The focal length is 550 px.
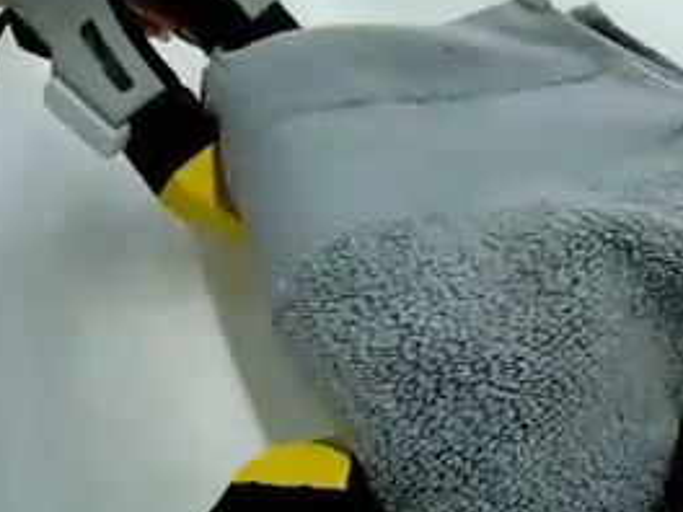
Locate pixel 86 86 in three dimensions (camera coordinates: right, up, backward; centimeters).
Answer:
(-8.2, 4.7, -15.1)

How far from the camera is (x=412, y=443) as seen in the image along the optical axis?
0.095 meters

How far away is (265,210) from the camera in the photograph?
0.141 m

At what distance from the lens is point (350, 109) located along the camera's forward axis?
0.164m

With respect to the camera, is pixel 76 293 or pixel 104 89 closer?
pixel 104 89

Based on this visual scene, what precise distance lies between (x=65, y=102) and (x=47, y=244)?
0.315ft

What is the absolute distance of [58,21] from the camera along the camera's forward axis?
14.4cm

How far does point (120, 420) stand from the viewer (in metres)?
0.158

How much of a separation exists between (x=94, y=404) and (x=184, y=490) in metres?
0.046

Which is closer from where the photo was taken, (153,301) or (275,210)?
(275,210)

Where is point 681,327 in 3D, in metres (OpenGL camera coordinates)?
(0.066, -0.016, -0.093)

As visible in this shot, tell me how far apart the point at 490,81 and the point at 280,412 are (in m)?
0.127

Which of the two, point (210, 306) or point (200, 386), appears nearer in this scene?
point (200, 386)

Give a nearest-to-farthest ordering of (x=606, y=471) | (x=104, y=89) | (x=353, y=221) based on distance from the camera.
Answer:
(x=606, y=471) → (x=353, y=221) → (x=104, y=89)

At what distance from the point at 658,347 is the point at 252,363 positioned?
11.4 cm

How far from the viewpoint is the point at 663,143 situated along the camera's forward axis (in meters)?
0.142

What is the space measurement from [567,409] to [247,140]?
11.4 cm

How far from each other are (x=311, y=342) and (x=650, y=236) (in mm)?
75

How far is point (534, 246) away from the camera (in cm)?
10.9

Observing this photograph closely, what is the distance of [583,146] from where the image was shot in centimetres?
14.8

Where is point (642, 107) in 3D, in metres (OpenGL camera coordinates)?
(0.099, 0.050, -0.158)

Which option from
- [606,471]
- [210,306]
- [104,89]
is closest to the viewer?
[606,471]

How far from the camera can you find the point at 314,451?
0.106 meters
